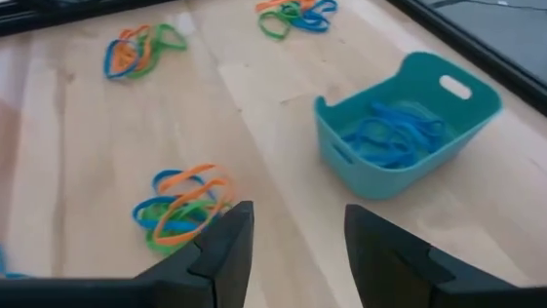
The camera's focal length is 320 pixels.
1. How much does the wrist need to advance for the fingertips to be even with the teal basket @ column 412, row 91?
around 24.8 centimetres
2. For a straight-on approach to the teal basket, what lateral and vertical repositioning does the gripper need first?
right: 14.0 centimetres, up: 0.7 centimetres
